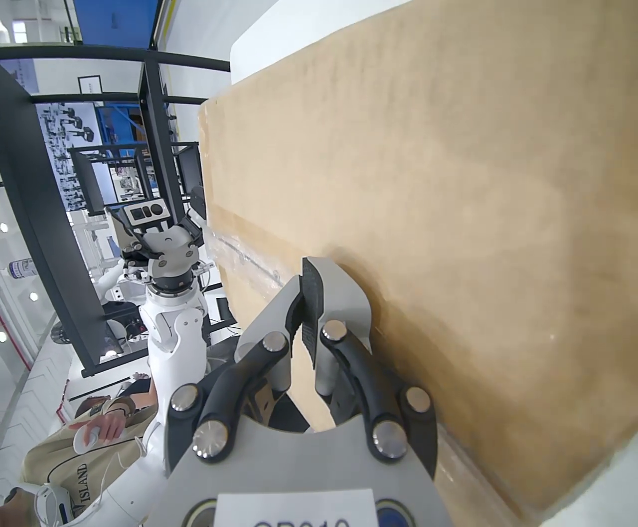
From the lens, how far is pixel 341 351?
0.256 feet

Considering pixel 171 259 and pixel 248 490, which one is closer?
pixel 248 490

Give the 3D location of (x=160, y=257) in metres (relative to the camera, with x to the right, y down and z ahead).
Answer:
(-0.200, -0.001, 0.319)

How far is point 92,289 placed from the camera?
78.6cm

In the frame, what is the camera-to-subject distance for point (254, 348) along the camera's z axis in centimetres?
8.3

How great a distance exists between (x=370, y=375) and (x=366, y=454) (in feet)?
0.062

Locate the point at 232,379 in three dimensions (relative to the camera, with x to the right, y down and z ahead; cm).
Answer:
(-2.3, 3.5, 6.9)

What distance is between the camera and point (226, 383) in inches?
2.65

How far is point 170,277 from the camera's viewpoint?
35.4 cm

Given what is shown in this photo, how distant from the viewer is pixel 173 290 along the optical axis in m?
0.371

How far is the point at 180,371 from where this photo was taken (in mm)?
414

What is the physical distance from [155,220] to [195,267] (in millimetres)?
98

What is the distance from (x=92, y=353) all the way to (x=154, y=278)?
1.652 feet

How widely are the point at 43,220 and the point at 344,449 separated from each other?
2.703ft

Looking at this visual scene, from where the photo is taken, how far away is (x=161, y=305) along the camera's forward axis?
0.381 m

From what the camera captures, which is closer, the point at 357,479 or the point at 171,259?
the point at 357,479

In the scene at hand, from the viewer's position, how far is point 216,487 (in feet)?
0.161

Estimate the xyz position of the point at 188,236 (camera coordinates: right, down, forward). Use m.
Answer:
(-0.175, -0.031, 0.343)

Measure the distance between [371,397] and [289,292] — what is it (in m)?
0.058

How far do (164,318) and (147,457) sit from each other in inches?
10.94
